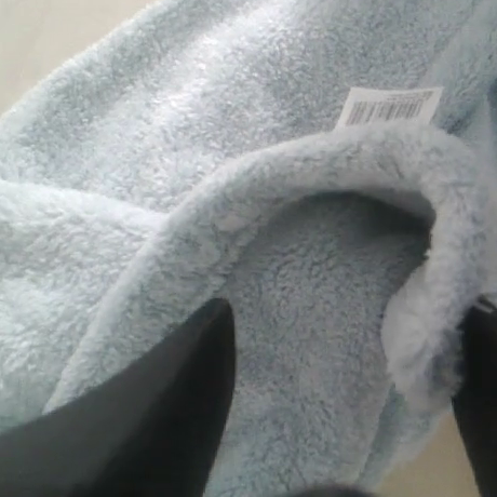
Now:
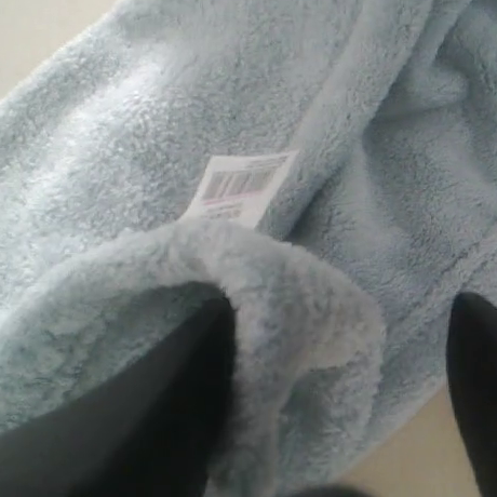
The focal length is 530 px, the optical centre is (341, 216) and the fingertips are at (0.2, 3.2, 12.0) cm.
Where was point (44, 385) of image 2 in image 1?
[198, 280]
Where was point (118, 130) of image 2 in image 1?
[254, 55]
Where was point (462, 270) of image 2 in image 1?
out of view
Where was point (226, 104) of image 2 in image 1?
[359, 39]
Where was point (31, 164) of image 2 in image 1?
[155, 86]
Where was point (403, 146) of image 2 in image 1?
out of view
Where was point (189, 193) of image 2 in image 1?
[317, 125]
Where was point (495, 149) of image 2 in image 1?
out of view
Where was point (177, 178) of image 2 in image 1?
[305, 109]
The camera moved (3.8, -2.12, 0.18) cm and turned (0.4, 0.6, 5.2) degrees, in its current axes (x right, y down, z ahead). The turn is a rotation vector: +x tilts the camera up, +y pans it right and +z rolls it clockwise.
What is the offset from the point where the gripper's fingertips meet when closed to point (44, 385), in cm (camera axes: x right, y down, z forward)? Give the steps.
Same point in image 1: (198, 280)
Lens distortion: small
Corrected for the turn = (198, 280) rotated by (-0.4, -0.6, -5.2) degrees = (198, 297)
Disparity in x = 198 − 44 = 154 px
Pixels from centre = 198 − 341 = -143 px
Depth = (focal length × move right − pixels from centre × move ahead) / disparity = (530 × 3.8 − (-143) × 0.18) / 154 = (2014 − (-25.74)) / 154 = 2039.74 / 154 = 13.2 cm
Right of the camera = (x − centre x) × depth / focal length = (44 − 341) × 13.2 / 530 = -7.4 cm
Down from the camera = (y − centre y) × depth / focal length = (385 − 216) × 13.2 / 530 = 4.2 cm
From the fingertips = (right, down, depth) − fingertips = (-7.4, 4.2, 13.2) − (0.2, 3.2, 12.0) = (-7.6, 1.0, 1.2) cm
Between the fingers? no
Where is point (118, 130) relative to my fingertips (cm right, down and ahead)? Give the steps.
Same point in image 1: (254, 55)
Lens distortion: small
Corrected for the turn = (254, 55) rotated by (-0.4, -0.6, -5.2) degrees = (234, 68)
Disparity in x = 234 − 118 = 116 px
Pixels from centre = 234 − 341 = -107 px
Depth = (focal length × move right − pixels from centre × move ahead) / disparity = (530 × 3.8 − (-107) × 0.18) / 116 = (2014 − (-19.26)) / 116 = 2033.26 / 116 = 17.5 cm
Right of the camera = (x − centre x) × depth / focal length = (118 − 341) × 17.5 / 530 = -7.4 cm
Down from the camera = (y − centre y) × depth / focal length = (130 − 216) × 17.5 / 530 = -2.8 cm
From the fingertips = (right, down, depth) − fingertips = (-7.4, -2.8, 17.5) − (0.2, 3.2, 12.0) = (-7.6, -6.0, 5.5) cm
Between the fingers? no
